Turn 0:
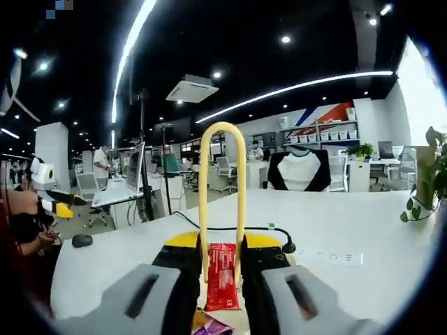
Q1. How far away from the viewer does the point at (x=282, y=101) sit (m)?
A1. Approx. 4.38 meters

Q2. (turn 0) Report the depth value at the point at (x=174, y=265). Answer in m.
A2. Approx. 0.06 meters

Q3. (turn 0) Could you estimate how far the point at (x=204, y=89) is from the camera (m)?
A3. Approx. 2.82 meters

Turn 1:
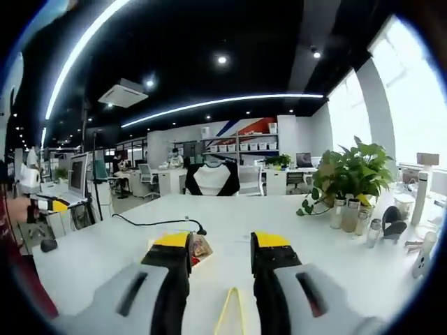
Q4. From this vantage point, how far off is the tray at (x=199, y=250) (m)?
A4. Approx. 0.38 meters

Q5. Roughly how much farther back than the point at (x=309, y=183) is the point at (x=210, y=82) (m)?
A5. Approx. 0.68 meters

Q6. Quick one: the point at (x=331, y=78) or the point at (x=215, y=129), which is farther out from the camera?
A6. The point at (x=215, y=129)

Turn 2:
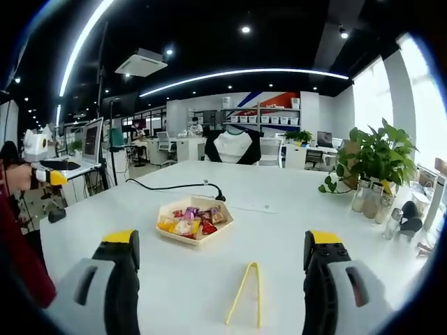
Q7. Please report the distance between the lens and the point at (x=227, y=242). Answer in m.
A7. Approx. 0.31 meters

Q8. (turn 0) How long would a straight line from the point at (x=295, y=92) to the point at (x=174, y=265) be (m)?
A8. Approx. 4.88 meters

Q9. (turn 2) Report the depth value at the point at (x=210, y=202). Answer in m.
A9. Approx. 0.46 meters

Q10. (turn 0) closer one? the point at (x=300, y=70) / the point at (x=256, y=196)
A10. The point at (x=256, y=196)

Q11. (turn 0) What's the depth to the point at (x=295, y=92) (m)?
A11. Approx. 3.67 meters

